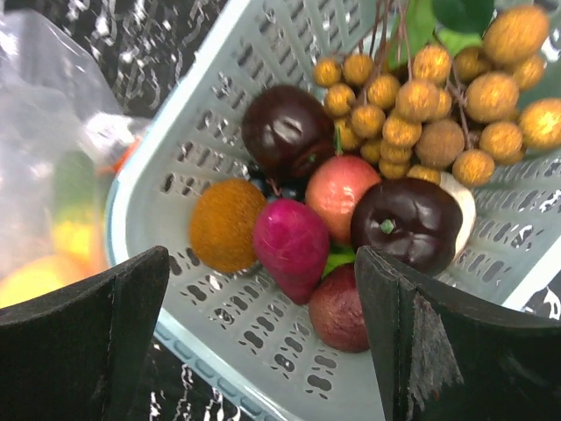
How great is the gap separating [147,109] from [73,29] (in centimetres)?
13.4

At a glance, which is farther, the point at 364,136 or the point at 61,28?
the point at 61,28

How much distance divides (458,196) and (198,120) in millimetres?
159

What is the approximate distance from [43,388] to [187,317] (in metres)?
0.131

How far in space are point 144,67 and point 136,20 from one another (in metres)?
0.052

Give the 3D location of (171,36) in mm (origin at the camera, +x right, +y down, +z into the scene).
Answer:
(-116, -187, 361)

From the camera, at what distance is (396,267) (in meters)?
0.113

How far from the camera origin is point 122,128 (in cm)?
34.1

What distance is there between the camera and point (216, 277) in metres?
0.241

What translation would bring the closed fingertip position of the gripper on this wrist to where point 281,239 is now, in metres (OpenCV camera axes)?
(0.008, -0.002, 0.046)

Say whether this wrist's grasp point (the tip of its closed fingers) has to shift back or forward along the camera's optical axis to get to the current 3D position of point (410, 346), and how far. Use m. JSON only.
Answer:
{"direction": "back", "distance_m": 0.056}

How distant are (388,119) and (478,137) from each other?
51 millimetres

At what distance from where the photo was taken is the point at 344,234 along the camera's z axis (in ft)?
0.724

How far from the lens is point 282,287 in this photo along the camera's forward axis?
0.222 meters

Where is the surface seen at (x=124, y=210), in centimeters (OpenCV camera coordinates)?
(-8.5, -0.2, 18.8)

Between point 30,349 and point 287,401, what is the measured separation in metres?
0.148

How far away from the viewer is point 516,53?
0.170 metres

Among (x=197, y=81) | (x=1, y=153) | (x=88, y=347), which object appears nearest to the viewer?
(x=88, y=347)

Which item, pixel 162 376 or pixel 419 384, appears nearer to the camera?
pixel 419 384

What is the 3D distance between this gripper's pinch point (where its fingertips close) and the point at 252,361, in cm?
8.3

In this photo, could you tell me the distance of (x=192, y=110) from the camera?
194 mm

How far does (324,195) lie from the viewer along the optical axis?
22.4cm

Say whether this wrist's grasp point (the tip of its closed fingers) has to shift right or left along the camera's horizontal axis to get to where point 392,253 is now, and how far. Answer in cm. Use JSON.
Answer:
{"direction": "right", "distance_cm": 6.8}

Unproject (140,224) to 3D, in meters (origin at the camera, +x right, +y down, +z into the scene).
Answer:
(-0.083, 0.007, 0.203)

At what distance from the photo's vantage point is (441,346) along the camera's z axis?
77mm

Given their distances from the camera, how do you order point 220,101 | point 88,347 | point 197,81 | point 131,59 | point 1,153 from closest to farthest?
point 88,347
point 197,81
point 220,101
point 1,153
point 131,59
